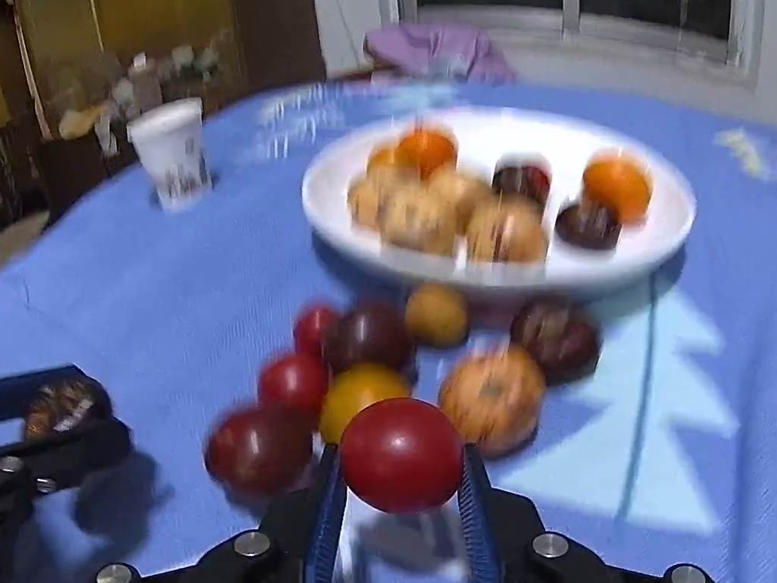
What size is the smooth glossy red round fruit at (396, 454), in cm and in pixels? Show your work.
Real span ≈ 3.1 cm
Opposite edges: (337, 450), (462, 460)
Span in pixels = √((462 − 337)² + (460 − 450)²) = 125 px
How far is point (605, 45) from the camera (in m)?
1.08
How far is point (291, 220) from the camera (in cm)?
33.0
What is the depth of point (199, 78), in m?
1.28
